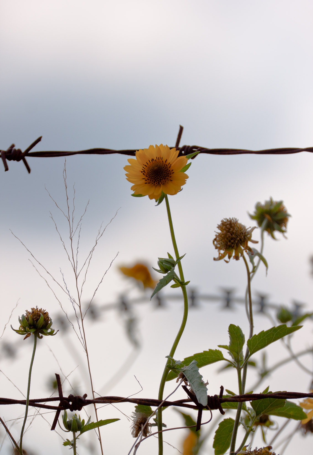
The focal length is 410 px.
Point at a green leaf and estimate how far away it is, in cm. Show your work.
Location: (200, 360)
Edges: (167, 375), (221, 351)
Size in pixels = √((221 − 167)² + (375 − 351)²) = 59 px
Actual size ≈ 3.9 cm
Depth = focal length × actual size ÷ size in pixels = 410 × 3.9 ÷ 59 = 27.1 cm
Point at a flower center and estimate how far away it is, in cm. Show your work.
Location: (157, 172)
Edges: (142, 173), (173, 170)
Size in pixels = √((173 − 142)² + (173 − 170)²) = 31 px
Actual size ≈ 2.0 cm
Depth = focal length × actual size ÷ size in pixels = 410 × 2.0 ÷ 31 = 26.5 cm
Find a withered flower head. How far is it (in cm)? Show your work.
Location: (35, 323)
Edges: (11, 325), (51, 322)
Size in pixels = √((51 − 11)² + (325 − 322)²) = 40 px
Actual size ≈ 2.8 cm
Depth = focal length × actual size ÷ size in pixels = 410 × 2.8 ÷ 40 = 28.7 cm
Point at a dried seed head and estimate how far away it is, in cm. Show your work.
Location: (232, 238)
Edges: (218, 260), (241, 223)
Size in pixels = √((241 − 218)² + (260 − 223)²) = 44 px
Actual size ≈ 3.6 cm
Depth = focal length × actual size ÷ size in pixels = 410 × 3.6 ÷ 44 = 33.5 cm
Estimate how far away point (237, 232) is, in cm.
33.9
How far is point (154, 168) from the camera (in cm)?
26.6
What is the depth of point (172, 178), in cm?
27.2
